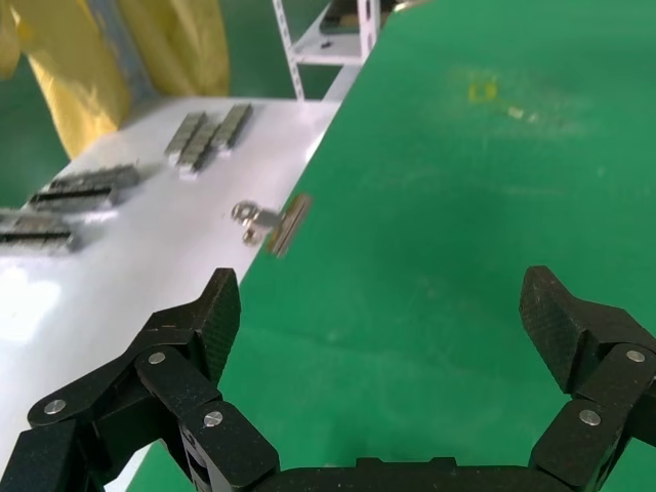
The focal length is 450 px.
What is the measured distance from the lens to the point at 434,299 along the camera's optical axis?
0.32m

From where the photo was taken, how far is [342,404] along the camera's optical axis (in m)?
0.28

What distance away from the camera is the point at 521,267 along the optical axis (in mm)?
334

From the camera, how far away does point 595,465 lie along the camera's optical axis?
72 millimetres

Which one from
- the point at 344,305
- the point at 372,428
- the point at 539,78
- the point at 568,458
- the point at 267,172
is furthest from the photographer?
the point at 267,172

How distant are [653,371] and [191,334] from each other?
11.1cm

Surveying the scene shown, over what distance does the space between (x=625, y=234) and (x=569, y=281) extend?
72 millimetres

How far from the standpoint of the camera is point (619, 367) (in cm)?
9.6

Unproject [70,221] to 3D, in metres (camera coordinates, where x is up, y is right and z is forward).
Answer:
(0.032, -0.344, 0.610)

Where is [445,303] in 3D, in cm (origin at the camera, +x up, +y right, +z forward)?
(-4.2, 8.5, 32.0)

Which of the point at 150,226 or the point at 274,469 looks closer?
the point at 274,469

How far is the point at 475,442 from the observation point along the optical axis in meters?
0.25

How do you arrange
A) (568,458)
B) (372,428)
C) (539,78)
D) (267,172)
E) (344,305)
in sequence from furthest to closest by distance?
(267,172) → (539,78) → (344,305) → (372,428) → (568,458)

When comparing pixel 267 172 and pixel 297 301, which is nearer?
pixel 297 301

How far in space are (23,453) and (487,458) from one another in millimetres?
234

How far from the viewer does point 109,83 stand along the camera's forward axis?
730 millimetres

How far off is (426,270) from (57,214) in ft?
1.71

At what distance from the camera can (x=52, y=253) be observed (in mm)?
567

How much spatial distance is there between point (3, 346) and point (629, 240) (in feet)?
2.01

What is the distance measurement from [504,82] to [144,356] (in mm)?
517

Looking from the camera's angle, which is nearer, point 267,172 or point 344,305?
point 344,305

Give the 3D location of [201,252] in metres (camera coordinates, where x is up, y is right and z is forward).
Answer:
(-0.008, -0.150, 0.538)

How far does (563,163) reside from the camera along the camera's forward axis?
1.327 ft
